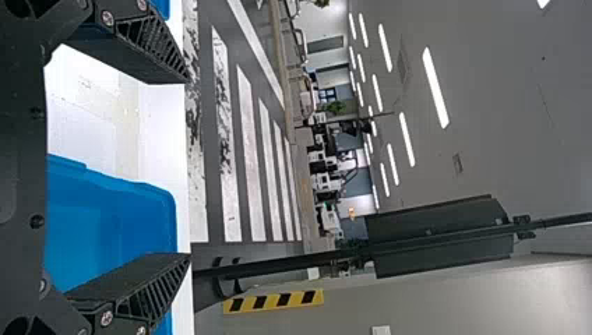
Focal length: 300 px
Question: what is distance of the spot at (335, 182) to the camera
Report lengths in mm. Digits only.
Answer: 9813

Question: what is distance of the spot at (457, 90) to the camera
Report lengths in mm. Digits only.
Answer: 3959

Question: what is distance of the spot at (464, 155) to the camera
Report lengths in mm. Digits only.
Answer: 4072

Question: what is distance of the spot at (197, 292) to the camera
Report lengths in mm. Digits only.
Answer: 2046

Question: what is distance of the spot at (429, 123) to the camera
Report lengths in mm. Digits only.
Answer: 5266

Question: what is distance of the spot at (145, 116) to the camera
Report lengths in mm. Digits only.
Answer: 551

